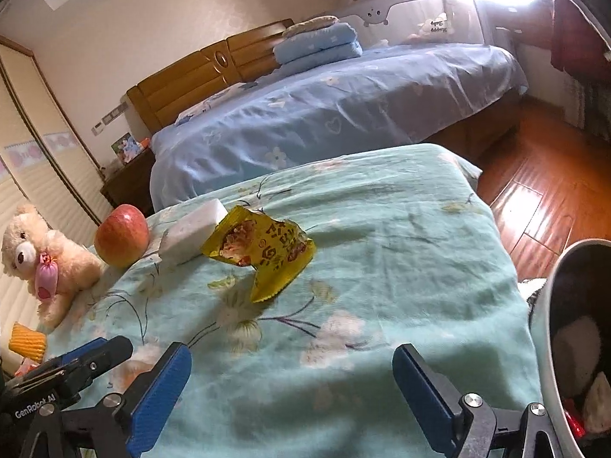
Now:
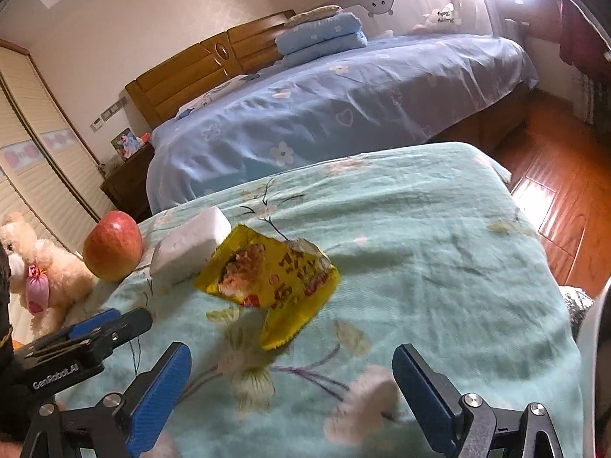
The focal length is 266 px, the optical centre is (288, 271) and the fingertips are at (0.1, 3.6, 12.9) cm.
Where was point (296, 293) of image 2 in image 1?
[279, 255]
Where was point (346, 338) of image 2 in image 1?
[319, 292]
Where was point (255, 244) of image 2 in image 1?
[249, 220]
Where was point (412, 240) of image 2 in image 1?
[376, 220]
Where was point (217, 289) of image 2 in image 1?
[218, 254]
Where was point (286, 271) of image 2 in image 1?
[272, 236]
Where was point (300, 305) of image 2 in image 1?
[283, 269]
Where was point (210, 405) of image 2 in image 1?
[208, 352]
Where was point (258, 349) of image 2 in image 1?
[249, 305]
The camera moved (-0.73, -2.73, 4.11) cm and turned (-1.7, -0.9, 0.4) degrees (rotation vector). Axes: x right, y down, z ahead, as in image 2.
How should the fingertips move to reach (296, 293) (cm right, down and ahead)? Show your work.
In image 1: (279, 255)
Lens distortion: small
With the camera's turn undone = (279, 255) rotated by (1.7, 0.9, -0.4) degrees = (283, 247)
Shift in y = 247 − 293 = -46 px
Pixels from centre = 247 − 271 = -24 px
Depth = (focal length × move down − pixels from centre × move ahead) ÷ shift = (266 × (-2.73) − (-24) × 4.11) ÷ (-46) = (-726.18 − (-98.64)) ÷ (-46) = -627.54 ÷ (-46) = 13.6 cm
Right of the camera = (x − centre x) × depth ÷ focal length = (296 − 288) × 13.6 ÷ 266 = 0.4 cm
Down from the camera = (y − centre y) × depth ÷ focal length = (293 − 271) × 13.6 ÷ 266 = 1.1 cm
Offset = (right, down, depth) − fingertips = (0.4, 1.1, 13.6) − (0.1, 3.6, 12.9) = (0.3, -2.5, 0.7) cm
Between the fingers? no
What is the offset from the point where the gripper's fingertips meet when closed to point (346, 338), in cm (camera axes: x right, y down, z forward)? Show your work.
In image 1: (319, 292)
Lens distortion: small
With the camera's turn undone = (319, 292) rotated by (1.7, 0.9, -0.4) degrees = (323, 284)
Shift in y = 284 − 338 = -54 px
Pixels from centre = 284 − 271 = 13 px
Depth = (focal length × move down − pixels from centre × move ahead) ÷ shift = (266 × (-2.73) − 13 × 4.11) ÷ (-54) = (-726.18 − 53.43) ÷ (-54) = -779.61 ÷ (-54) = 14.4 cm
Right of the camera ≈ 3.2 cm
Down from the camera ≈ 3.8 cm
Offset = (right, down, depth) − fingertips = (3.2, 3.8, 14.4) − (0.1, 3.6, 12.9) = (3.1, 0.2, 1.5) cm
Between the fingers? maybe
